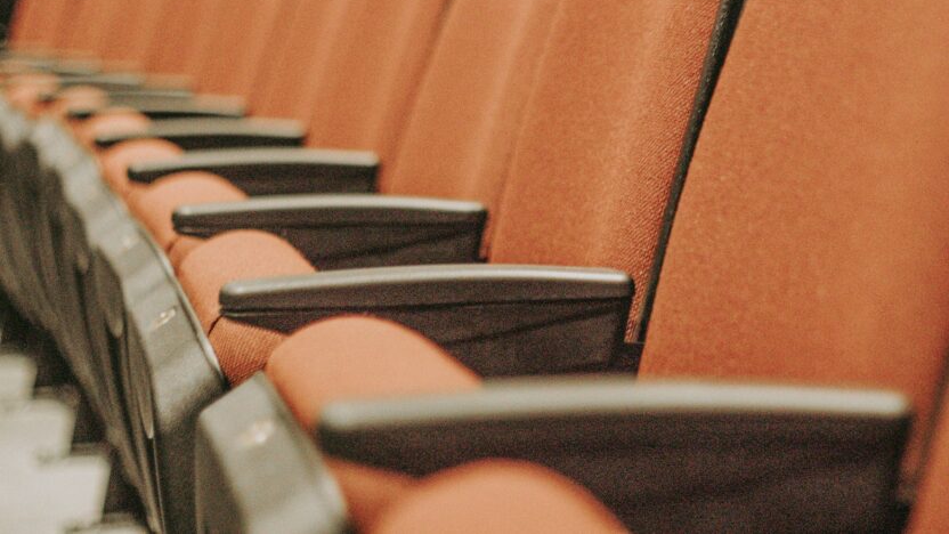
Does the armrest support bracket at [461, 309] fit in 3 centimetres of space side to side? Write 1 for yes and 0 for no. 0
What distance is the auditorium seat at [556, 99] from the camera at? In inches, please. That's 66.9 inches.
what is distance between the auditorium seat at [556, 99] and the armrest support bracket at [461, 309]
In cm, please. ~29.5 centimetres
